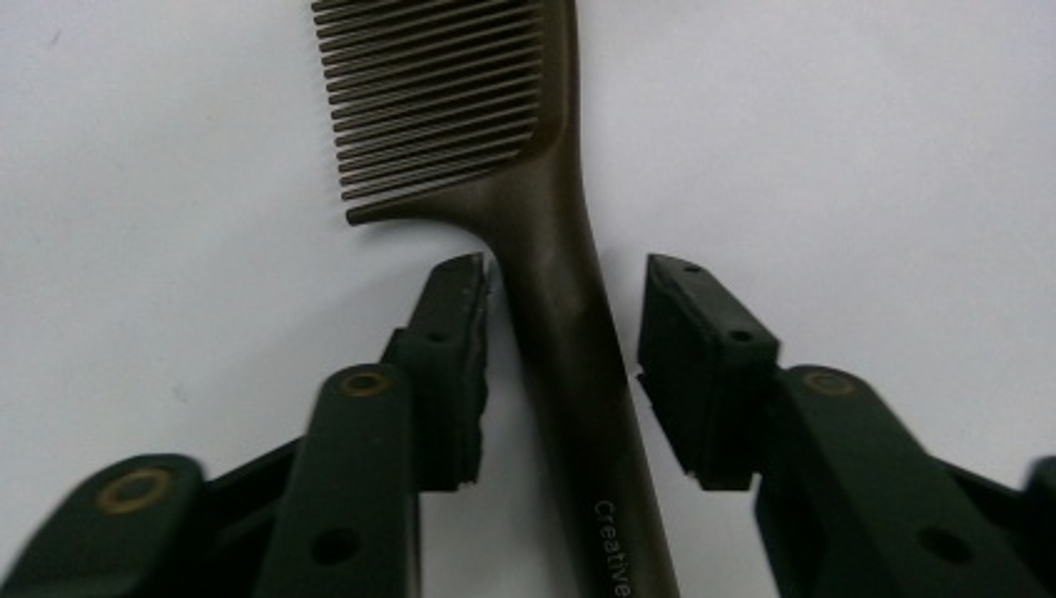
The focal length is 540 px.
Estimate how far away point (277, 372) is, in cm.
10.8
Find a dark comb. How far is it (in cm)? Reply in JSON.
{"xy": [429, 63], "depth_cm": 10.5}
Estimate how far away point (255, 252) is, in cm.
10.7
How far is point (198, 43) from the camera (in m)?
0.105
